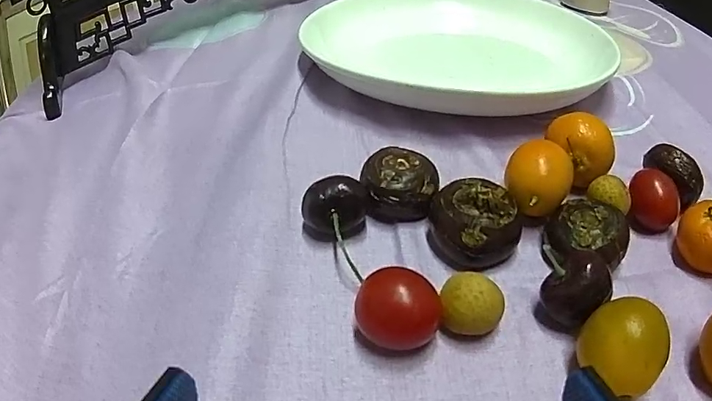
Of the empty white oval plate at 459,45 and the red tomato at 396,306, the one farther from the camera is the empty white oval plate.
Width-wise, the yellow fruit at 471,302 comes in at 2.5 cm.
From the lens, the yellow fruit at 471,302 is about 16.3 cm away.
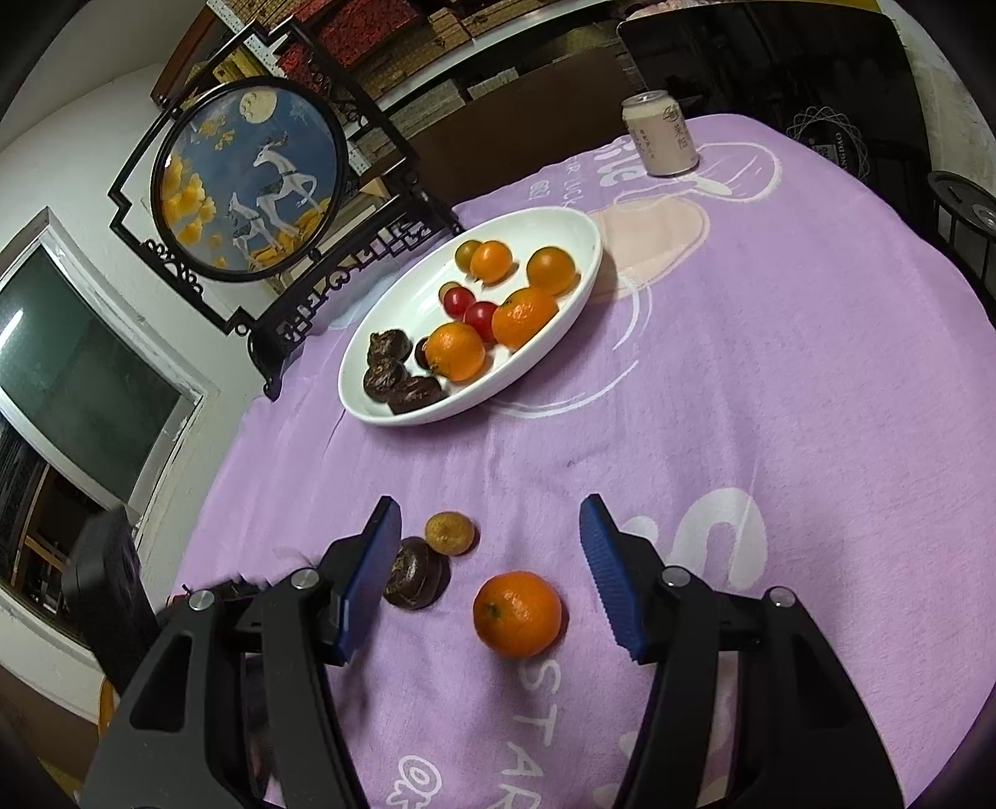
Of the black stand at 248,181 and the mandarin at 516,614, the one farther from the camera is the black stand.
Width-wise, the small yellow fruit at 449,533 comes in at 2.8 cm.
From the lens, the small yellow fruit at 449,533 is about 18.7 cm away.
